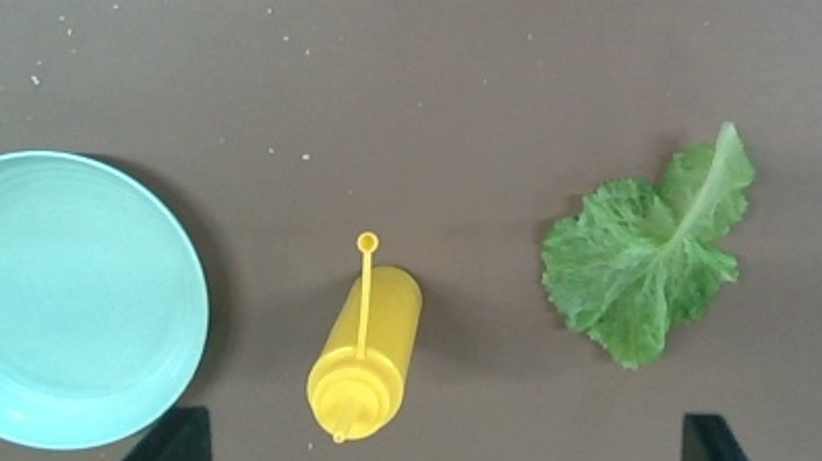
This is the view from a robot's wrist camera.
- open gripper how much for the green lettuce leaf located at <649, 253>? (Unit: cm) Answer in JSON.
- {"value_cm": 10.7}
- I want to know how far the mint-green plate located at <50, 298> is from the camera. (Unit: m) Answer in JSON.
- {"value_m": 0.526}
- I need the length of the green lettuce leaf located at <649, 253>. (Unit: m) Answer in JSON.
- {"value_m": 0.164}
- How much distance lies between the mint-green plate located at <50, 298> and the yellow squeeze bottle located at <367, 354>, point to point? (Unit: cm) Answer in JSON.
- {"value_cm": 26.3}
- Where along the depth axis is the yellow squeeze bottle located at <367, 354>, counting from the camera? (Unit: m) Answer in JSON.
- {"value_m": 0.402}
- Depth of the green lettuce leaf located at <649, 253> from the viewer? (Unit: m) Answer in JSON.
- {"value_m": 0.519}
